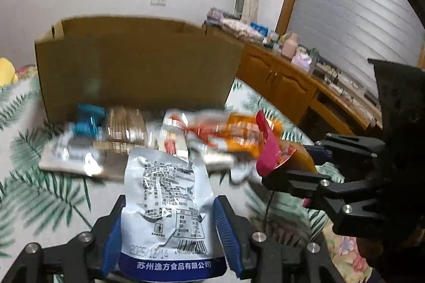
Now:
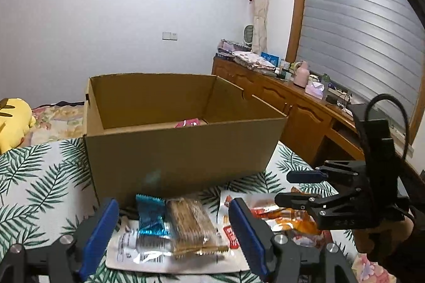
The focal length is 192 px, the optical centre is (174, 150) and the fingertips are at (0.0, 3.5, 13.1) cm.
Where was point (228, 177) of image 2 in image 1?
[181, 103]
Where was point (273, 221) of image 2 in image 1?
[222, 140]
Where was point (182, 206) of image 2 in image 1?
[119, 111]
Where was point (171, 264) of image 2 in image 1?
[99, 165]
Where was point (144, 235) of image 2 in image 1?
[76, 134]
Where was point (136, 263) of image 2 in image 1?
[64, 161]
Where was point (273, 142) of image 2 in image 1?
[230, 73]
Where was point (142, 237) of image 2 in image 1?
[74, 137]
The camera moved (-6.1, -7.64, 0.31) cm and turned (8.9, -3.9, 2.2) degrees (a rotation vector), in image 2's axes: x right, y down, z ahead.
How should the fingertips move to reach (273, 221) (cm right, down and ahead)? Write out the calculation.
Match in image 1: (222, 140)
Lens distortion: too large to triangulate
Estimated depth ≈ 22.8 cm
Right of the camera ≈ 13.8 cm
Down from the camera ≈ 9.9 cm
Offset = (right, down, depth) − fingertips = (13.8, 9.9, 22.8) − (0.0, 3.5, 13.1) = (13.8, 6.4, 9.7) cm
If I closed now, would that point be between the fingertips? no
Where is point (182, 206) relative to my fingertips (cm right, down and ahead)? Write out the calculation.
Match in image 1: (119, 111)
Lens distortion: small
Without the rotation = (119, 111) rotated by (-8.9, 3.9, -2.2) degrees = (133, 144)
Shift in y = 144 − 206 = -62 px
Pixels from centre = 144 − 150 = -6 px
Depth = (focal length × move down − pixels from centre × move ahead) ÷ shift = (192 × (-7.64) − (-6) × 0.31) ÷ (-62) = (-1466.88 − (-1.86)) ÷ (-62) = -1465.02 ÷ (-62) = 23.6 cm
Right of the camera ≈ 1.0 cm
Down from the camera ≈ 7.1 cm
Offset = (right, down, depth) − fingertips = (1.0, 7.1, 23.6) − (0.0, 3.5, 13.1) = (1.0, 3.6, 10.5) cm
If I closed now, would that point be between the fingertips? no
